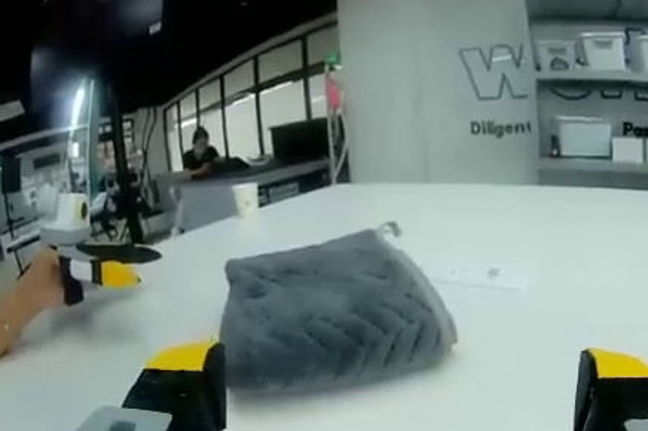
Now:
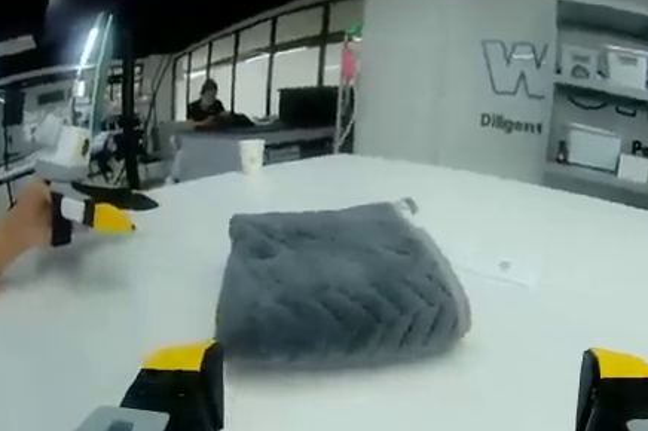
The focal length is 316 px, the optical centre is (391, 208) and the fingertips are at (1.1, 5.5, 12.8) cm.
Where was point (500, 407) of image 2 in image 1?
[489, 414]
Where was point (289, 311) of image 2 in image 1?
[280, 343]
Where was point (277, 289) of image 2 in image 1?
[268, 324]
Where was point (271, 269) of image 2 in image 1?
[263, 307]
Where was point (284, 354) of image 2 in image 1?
[279, 381]
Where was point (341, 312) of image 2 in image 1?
[324, 339]
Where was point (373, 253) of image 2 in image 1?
[354, 281]
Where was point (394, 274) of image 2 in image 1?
[373, 298]
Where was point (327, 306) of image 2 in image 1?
[312, 335]
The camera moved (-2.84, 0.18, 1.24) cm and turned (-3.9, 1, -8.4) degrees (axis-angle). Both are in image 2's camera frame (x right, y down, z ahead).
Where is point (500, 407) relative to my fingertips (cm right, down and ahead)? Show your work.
In image 1: (489, 414)
Lens distortion: too large to triangulate
Estimated depth ≈ 16.5 cm
Right of the camera ≈ 7.0 cm
Down from the camera ≈ 12.9 cm
From the fingertips = (right, down, depth) − fingertips = (7.0, 12.9, 16.5) − (1.1, 5.5, 12.8) = (5.9, 7.4, 3.7) cm
Is that point where the fingertips would close? no
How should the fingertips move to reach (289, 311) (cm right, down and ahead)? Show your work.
In image 1: (280, 343)
Lens distortion: too large to triangulate
Estimated depth ≈ 18.3 cm
Right of the camera ≈ -6.4 cm
Down from the camera ≈ 6.5 cm
From the fingertips = (right, down, depth) − fingertips = (-6.4, 6.5, 18.3) − (1.1, 5.5, 12.8) = (-7.5, 1.0, 5.5) cm
Is that point where the fingertips would close? no
